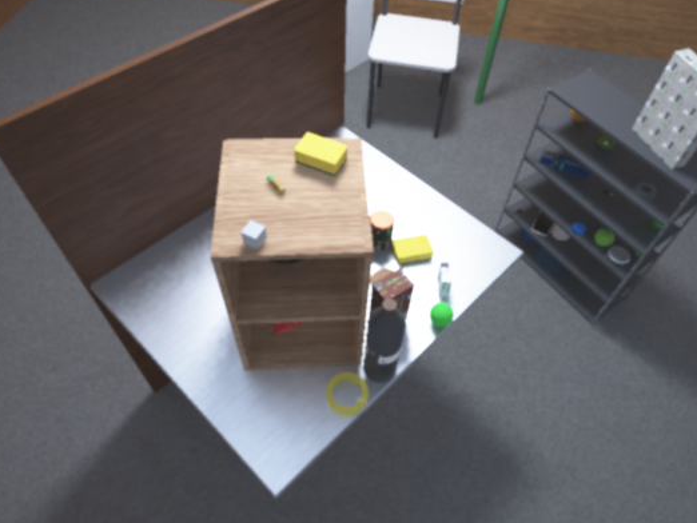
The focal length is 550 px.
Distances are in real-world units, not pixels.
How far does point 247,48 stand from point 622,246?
1650 mm

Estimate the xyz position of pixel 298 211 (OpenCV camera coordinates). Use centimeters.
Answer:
(-9.9, -9.9, 109.7)

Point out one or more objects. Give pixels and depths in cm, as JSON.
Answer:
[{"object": "sponge", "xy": [321, 154], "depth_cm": 114.2}, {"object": "can", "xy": [382, 228], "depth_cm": 157.1}, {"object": "ball", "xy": [441, 314], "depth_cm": 146.1}]

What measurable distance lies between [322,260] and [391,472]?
3.461 feet

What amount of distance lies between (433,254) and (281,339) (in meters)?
0.511

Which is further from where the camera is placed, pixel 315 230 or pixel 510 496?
pixel 510 496

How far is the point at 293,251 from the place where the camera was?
1.038m

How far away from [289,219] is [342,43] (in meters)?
0.875

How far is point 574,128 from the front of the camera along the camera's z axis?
2122mm

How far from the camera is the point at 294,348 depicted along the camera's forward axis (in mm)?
1446

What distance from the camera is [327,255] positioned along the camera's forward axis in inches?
41.04

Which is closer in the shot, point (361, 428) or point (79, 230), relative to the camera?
point (79, 230)

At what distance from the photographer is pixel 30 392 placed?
2.159 m

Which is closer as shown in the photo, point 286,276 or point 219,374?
point 286,276

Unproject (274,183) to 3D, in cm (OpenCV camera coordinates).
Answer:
(-15.0, -15.8, 112.2)

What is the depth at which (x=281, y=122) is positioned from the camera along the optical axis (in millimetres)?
1731

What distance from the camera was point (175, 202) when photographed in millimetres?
1609

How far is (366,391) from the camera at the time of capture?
1370 millimetres
